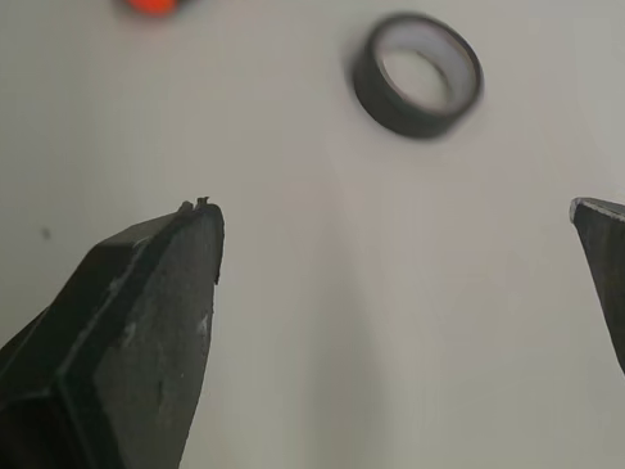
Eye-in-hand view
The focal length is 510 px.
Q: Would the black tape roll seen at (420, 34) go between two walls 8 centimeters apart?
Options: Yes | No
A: Yes
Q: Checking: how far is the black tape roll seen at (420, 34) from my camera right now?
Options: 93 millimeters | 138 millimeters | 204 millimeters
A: 204 millimeters
